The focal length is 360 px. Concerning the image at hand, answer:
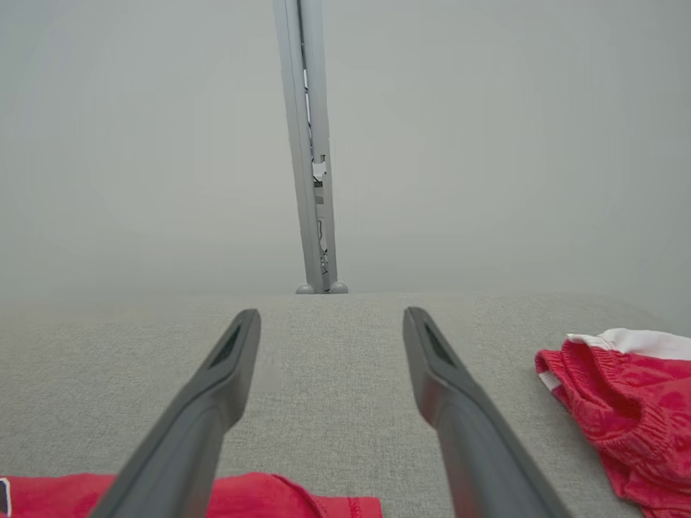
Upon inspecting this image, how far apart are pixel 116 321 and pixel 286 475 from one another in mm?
312

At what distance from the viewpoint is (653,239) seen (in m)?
0.681

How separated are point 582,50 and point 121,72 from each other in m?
0.765

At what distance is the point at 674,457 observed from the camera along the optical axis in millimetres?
181

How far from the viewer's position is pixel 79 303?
47.3cm

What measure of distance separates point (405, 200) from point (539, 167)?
23.6cm

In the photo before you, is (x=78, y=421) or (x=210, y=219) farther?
(x=210, y=219)

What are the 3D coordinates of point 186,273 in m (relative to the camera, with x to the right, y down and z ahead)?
(-0.351, 0.031, 0.761)

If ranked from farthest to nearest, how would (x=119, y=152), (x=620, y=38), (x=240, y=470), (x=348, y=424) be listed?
(x=119, y=152) → (x=620, y=38) → (x=348, y=424) → (x=240, y=470)

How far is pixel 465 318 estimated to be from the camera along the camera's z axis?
38.5 centimetres

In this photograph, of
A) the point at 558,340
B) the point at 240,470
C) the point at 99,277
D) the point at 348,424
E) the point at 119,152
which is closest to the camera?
the point at 240,470

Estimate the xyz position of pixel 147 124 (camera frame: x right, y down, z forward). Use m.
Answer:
(-0.365, -0.248, 0.653)

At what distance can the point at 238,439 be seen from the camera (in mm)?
236

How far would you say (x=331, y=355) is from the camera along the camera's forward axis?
1.061 ft

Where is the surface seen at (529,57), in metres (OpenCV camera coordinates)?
(0.290, -0.319, 0.593)

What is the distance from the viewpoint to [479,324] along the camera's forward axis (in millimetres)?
372

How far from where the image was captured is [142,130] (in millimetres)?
657

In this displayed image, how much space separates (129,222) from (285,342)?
56.7 cm

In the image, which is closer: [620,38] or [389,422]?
[389,422]

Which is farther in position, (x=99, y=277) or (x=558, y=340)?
(x=99, y=277)

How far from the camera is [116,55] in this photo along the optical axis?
2.005 ft

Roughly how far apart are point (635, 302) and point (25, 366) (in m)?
0.992

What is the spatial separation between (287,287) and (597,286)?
24.82 inches
